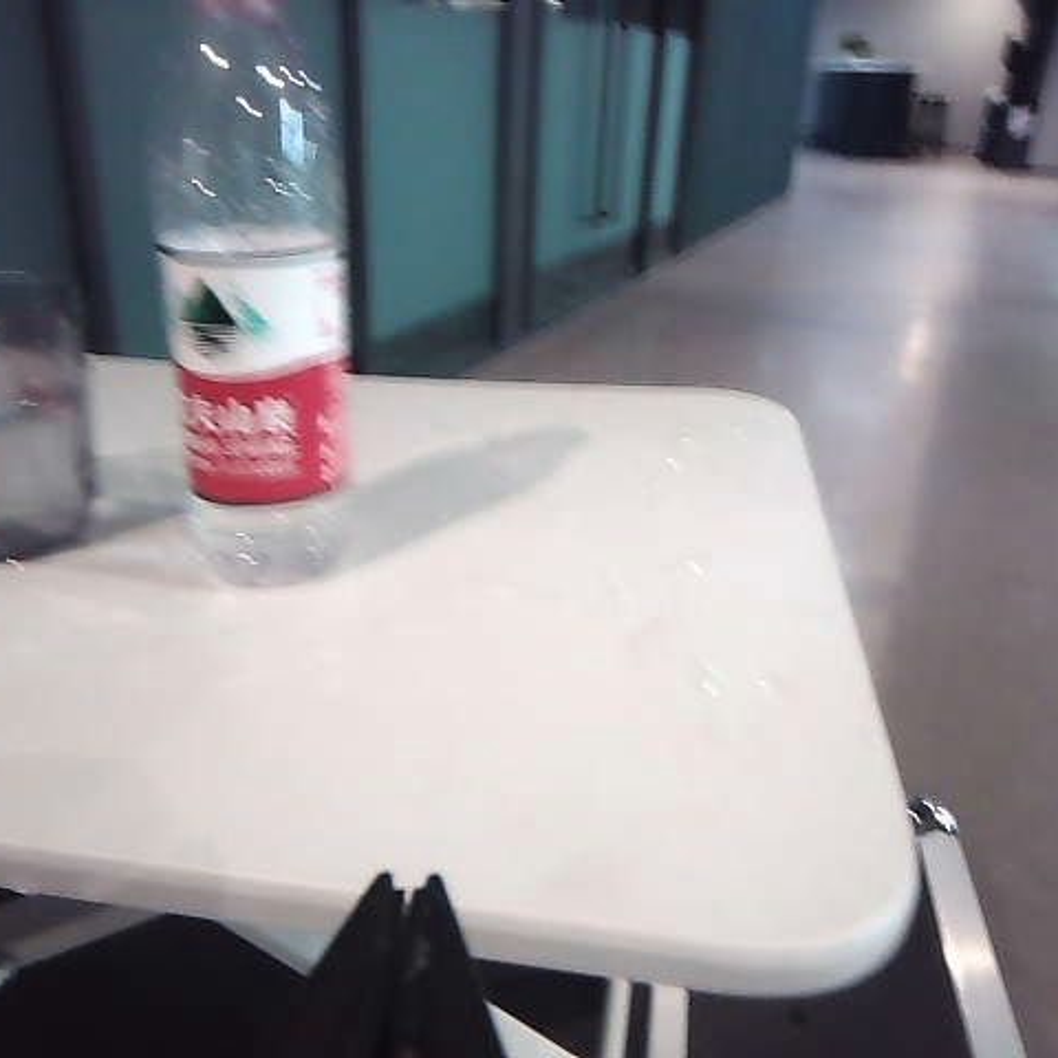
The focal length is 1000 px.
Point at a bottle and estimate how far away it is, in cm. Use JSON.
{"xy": [247, 210], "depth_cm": 33.1}
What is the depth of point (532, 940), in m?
0.243
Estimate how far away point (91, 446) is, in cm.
42.7
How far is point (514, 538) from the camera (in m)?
0.441
